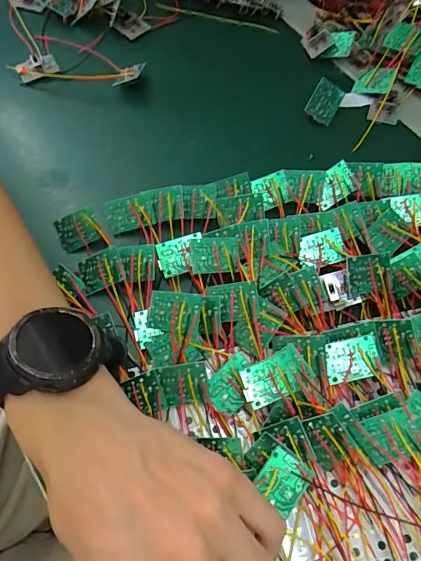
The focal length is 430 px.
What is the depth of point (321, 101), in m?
0.39
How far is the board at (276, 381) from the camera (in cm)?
27.0
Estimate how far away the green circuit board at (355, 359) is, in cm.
27.9
